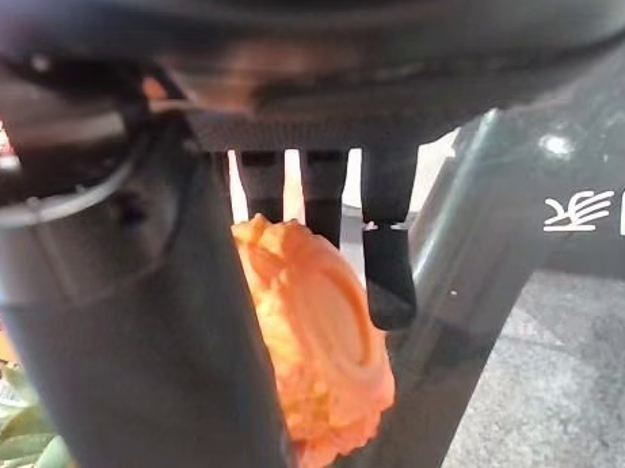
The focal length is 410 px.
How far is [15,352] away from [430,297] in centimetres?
20.3

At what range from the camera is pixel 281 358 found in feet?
0.37

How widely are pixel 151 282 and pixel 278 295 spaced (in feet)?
0.22

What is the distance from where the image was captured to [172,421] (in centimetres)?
6.6

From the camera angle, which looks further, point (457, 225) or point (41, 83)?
point (457, 225)

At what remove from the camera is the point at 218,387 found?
2.72 inches

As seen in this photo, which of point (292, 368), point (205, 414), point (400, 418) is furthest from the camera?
point (400, 418)

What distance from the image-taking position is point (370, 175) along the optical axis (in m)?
0.12

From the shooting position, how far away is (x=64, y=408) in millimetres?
61

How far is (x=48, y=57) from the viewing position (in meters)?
0.05

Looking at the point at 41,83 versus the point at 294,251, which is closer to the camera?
the point at 41,83

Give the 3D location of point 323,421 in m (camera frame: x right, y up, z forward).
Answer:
(0.003, -0.053, 0.114)

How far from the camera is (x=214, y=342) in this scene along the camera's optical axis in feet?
0.22

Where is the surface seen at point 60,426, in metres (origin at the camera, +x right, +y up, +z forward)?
(-0.042, -0.032, 0.063)

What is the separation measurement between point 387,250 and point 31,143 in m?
0.10

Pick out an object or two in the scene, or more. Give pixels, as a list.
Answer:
- pineapple (317, 338)

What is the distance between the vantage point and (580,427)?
1.324 ft

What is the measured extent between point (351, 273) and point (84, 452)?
0.09 metres
